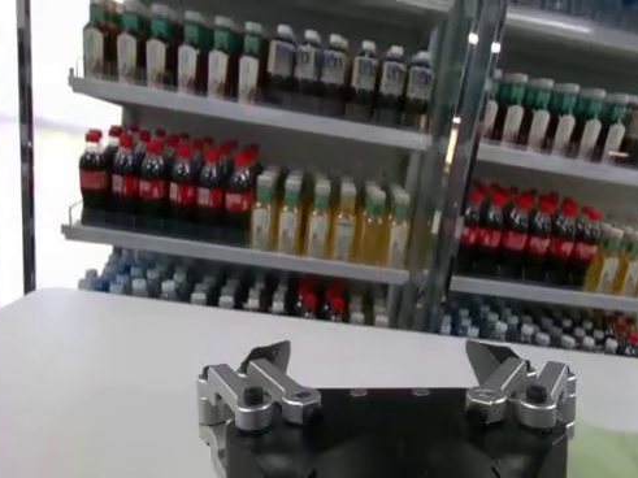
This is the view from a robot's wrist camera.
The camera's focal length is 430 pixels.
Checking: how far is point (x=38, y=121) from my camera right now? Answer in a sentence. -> Measured from the camera, point (x=38, y=121) is 1.674 metres away.
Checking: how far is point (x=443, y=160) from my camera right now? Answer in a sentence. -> Measured from the camera, point (x=443, y=160) is 1.006 metres away.
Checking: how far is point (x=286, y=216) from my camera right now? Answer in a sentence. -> Measured from the camera, point (x=286, y=216) is 1.124 metres away.
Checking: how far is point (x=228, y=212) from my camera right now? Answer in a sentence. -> Measured from the camera, point (x=228, y=212) is 1.127 metres away.
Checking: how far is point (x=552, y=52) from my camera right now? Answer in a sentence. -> Measured from the camera, point (x=552, y=52) is 1.230 metres away.
